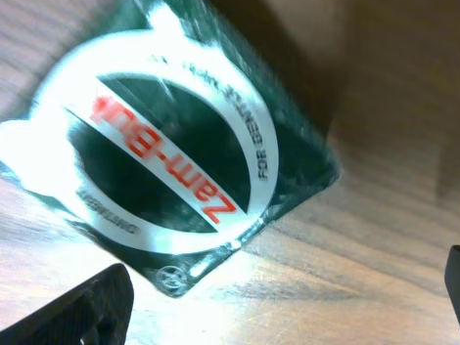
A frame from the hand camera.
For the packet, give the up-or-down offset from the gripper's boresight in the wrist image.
4.5cm up

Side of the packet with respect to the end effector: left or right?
Left

